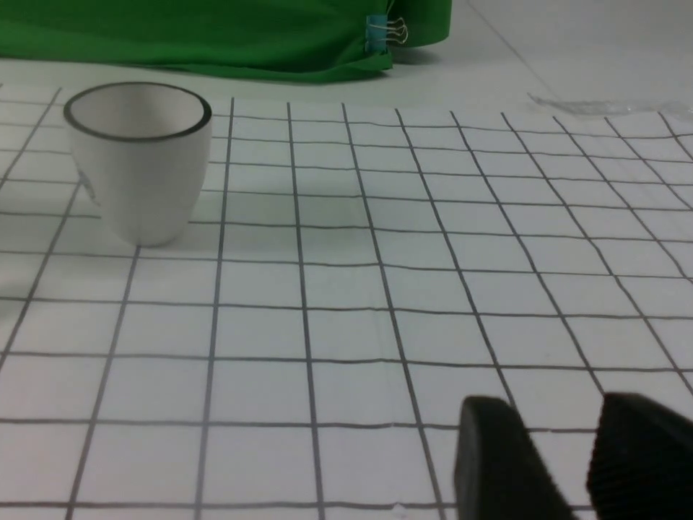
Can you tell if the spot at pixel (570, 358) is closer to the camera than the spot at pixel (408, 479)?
No.

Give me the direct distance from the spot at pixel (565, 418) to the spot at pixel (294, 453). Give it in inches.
Approximately 5.2in.

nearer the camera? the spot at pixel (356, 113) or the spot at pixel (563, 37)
The spot at pixel (356, 113).

